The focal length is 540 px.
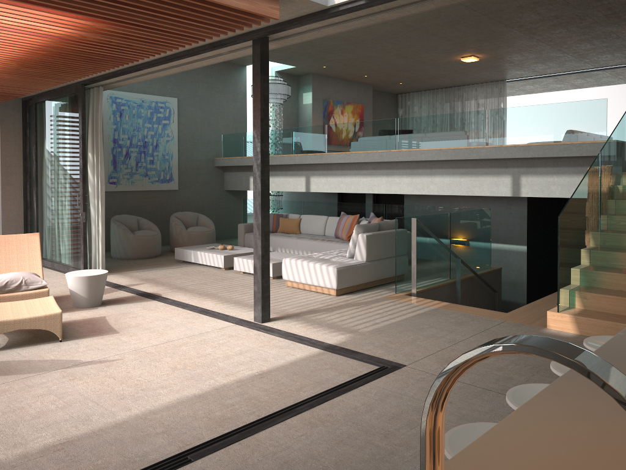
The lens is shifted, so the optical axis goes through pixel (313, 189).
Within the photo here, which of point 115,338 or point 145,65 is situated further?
point 145,65

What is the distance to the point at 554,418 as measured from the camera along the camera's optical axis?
1343 mm

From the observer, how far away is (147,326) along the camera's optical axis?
553cm

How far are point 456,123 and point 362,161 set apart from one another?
1.85m

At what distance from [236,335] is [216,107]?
855 centimetres

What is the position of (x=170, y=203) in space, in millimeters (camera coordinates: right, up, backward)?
(-3170, -309, -12047)

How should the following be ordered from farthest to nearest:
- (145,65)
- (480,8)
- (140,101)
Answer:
(140,101), (480,8), (145,65)

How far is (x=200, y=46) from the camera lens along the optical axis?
596 centimetres

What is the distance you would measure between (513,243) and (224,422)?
307 inches

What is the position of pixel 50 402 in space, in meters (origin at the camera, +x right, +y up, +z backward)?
(-1.78, -1.44, -3.66)

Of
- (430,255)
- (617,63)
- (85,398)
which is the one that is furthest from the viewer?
(617,63)

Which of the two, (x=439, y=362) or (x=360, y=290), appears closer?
(x=439, y=362)

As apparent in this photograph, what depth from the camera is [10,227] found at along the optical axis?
31.8 feet

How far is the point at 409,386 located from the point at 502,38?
29.3 ft

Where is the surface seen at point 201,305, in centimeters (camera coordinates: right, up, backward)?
(-131, -136, -635)

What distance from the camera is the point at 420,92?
57.8 feet

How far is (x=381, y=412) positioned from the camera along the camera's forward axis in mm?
3445

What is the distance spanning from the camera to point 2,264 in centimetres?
648

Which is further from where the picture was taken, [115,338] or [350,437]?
[115,338]

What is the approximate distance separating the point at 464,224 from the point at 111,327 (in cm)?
522

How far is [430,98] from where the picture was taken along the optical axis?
17.3m

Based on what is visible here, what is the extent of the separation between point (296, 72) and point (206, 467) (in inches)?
492

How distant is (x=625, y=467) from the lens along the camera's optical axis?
1113 mm
